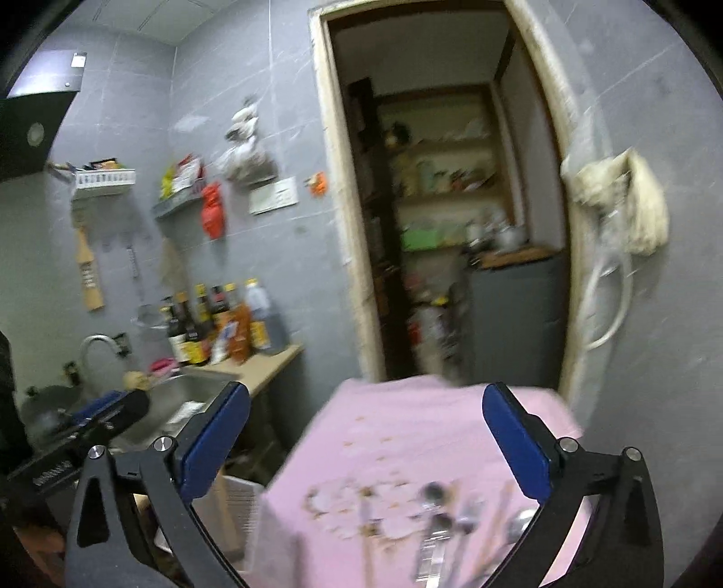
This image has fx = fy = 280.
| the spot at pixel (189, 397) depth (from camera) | 0.82 metres |
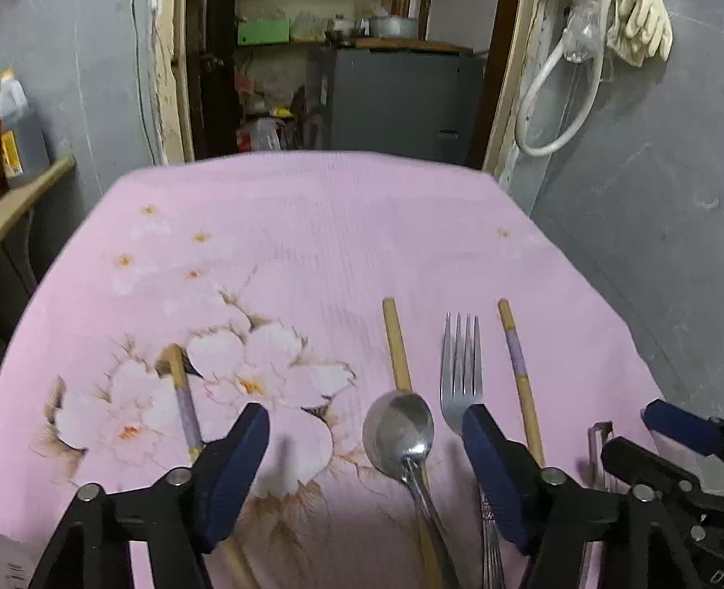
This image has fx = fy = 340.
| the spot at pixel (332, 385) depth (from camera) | 0.17 metres |
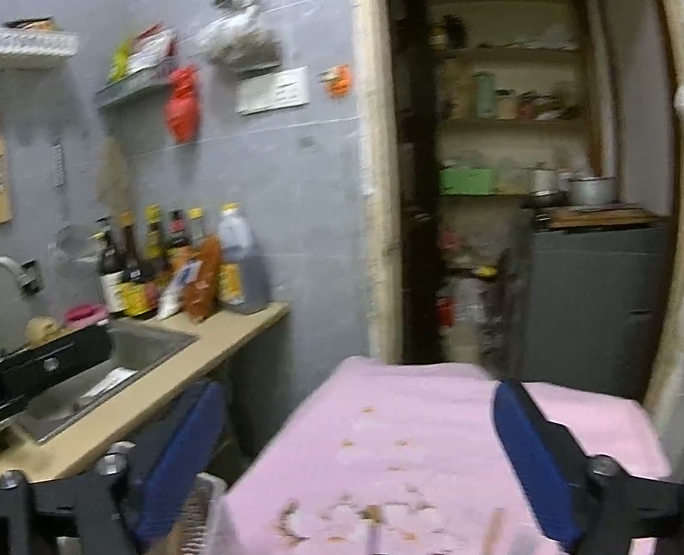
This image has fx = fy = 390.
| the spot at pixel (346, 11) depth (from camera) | 0.71 metres |
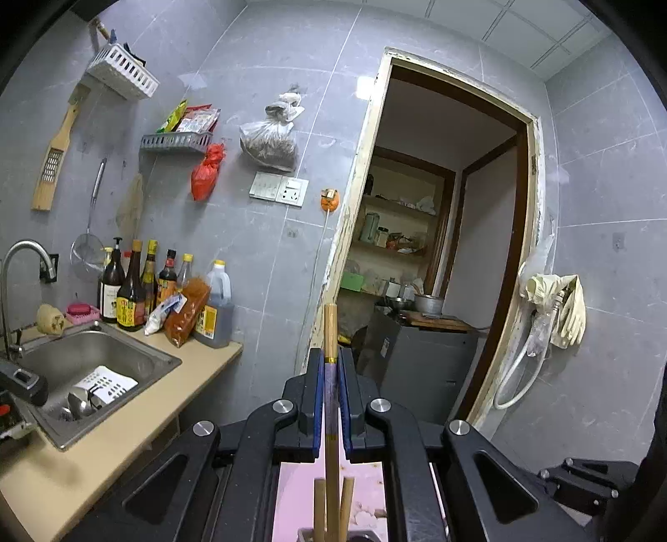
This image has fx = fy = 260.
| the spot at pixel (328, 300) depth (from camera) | 0.79 metres |
